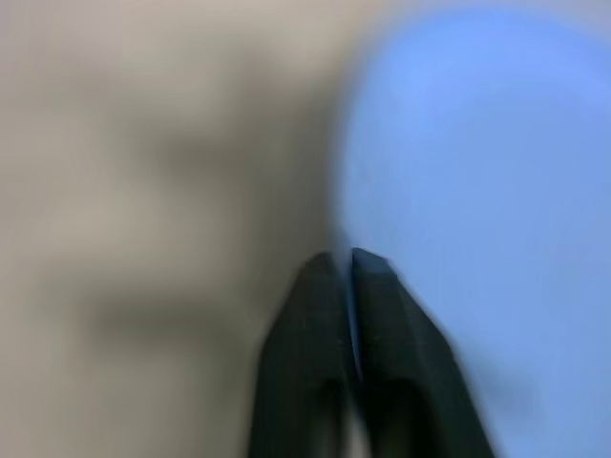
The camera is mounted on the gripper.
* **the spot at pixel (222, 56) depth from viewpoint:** 13.0 centimeters
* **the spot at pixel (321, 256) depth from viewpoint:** 9.0 centimeters
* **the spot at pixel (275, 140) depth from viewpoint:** 12.0 centimeters
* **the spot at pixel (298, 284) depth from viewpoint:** 7.9 centimeters
